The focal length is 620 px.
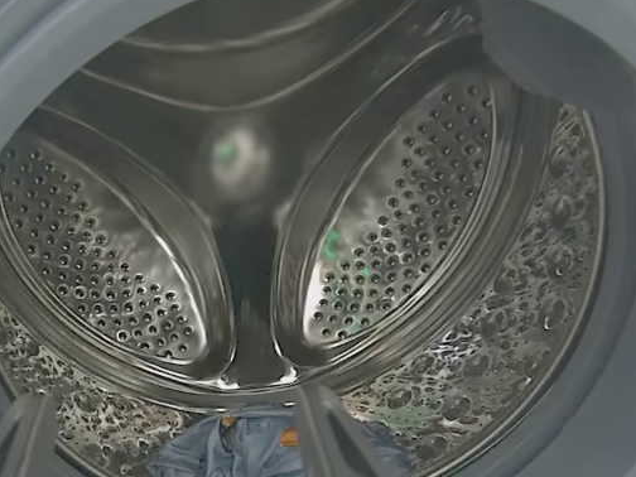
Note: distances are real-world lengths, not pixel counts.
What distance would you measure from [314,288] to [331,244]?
0.045m

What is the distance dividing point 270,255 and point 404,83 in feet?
0.578

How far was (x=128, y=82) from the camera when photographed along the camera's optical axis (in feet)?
1.592

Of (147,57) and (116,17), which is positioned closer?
(116,17)

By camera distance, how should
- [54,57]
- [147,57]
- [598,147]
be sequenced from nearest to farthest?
[54,57]
[598,147]
[147,57]

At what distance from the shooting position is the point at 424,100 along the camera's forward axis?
21.90 inches

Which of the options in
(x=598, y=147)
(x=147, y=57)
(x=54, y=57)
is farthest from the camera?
(x=147, y=57)

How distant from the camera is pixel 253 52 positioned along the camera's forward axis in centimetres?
49.7

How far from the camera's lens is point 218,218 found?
55.4cm

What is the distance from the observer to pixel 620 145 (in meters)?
0.289

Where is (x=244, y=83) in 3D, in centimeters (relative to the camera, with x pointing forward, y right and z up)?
(50.4, -5.9, 12.0)

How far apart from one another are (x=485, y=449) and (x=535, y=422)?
1.29 inches

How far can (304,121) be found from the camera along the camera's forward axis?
1.735 feet

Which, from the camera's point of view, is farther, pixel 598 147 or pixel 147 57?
pixel 147 57

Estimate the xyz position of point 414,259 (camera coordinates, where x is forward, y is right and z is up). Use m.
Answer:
(0.620, 0.086, -0.021)

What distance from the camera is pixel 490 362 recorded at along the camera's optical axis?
0.521 m

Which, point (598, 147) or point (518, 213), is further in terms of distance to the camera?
point (518, 213)

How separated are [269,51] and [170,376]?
0.317m

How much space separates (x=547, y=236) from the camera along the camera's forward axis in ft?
1.745

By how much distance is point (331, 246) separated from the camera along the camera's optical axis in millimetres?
595

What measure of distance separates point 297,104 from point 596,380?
302mm

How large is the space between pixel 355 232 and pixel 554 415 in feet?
0.942

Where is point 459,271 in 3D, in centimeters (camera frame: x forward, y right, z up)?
(61.7, 12.5, -3.3)
